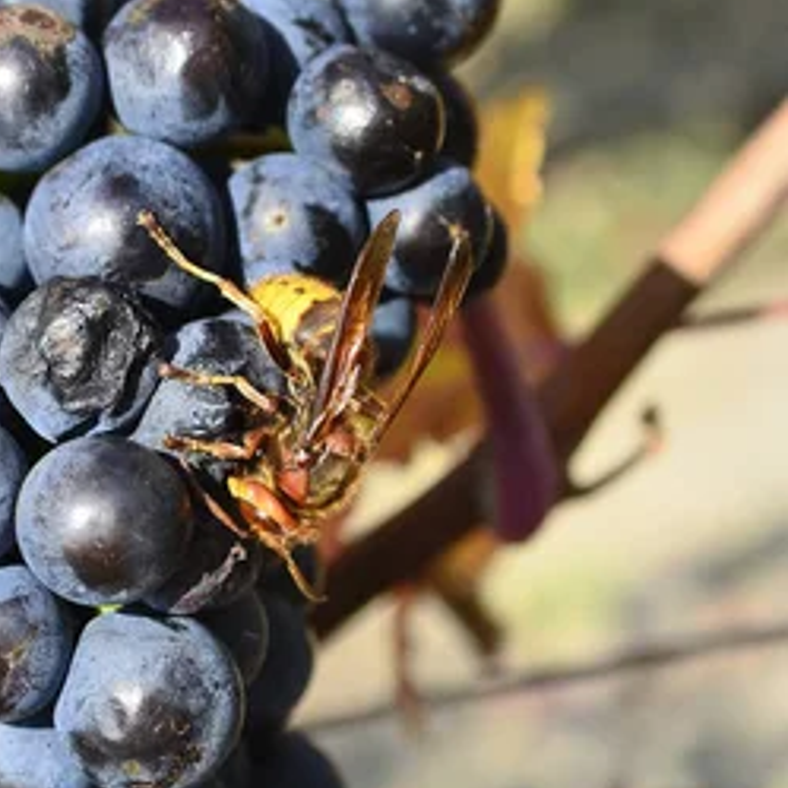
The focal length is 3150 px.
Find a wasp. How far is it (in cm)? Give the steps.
Pixel: (314, 390)
Edges: (248, 536), (394, 213)
Apparent size = sqrt((394 - 248)**2 + (536 - 213)**2) = 354 px
True size ~ 2.3 cm
Distance from the camera = focal length * true size / apparent size = 3150 * 2.3 / 354 = 20.5 cm
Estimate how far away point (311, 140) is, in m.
0.21
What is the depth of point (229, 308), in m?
0.21
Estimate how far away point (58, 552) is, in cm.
19.4
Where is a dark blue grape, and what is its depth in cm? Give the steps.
Pixel: (112, 219)
Edges: (26, 210), (223, 229)
Apparent size = sqrt((223 - 26)**2 + (229 - 210)**2) = 198 px
True size ~ 1.3 cm
Distance from the camera = focal length * true size / apparent size = 3150 * 1.3 / 198 = 20.7 cm
